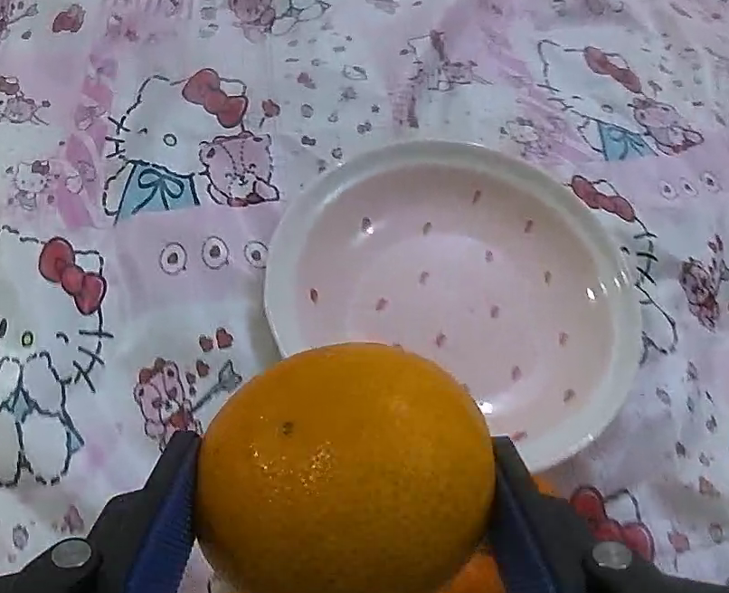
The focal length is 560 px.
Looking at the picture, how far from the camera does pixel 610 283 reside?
295 millimetres

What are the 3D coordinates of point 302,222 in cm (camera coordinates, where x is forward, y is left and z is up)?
(29.4, 3.3, 4.0)

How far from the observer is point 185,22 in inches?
15.66

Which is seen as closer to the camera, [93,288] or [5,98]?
[93,288]

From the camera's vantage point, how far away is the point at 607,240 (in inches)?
11.97

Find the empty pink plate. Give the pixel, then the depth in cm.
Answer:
(454,284), 30.8 cm

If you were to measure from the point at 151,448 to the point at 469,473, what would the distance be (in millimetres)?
180

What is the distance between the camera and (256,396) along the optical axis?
0.345 ft

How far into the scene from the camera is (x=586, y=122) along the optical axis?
1.238 ft

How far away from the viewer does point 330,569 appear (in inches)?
3.39

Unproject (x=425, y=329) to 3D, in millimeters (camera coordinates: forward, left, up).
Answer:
(291, -32, -17)

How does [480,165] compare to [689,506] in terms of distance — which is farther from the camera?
[480,165]

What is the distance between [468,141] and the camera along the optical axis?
35.5 cm

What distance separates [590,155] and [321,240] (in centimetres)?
20.2

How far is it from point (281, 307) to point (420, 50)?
22.6 cm

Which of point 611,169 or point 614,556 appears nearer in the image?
point 614,556

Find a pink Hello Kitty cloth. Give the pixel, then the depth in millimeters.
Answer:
(174, 103), 338 millimeters

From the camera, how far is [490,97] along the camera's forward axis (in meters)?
0.379

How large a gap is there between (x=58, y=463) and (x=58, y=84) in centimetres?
27.1
